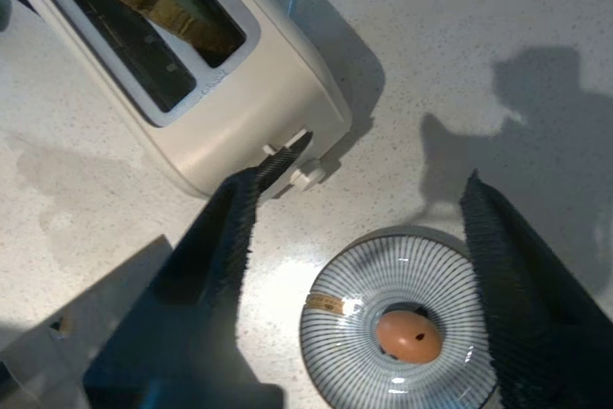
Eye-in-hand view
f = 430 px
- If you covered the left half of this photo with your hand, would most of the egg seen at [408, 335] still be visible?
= yes
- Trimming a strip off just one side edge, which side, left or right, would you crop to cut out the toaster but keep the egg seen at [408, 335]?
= left
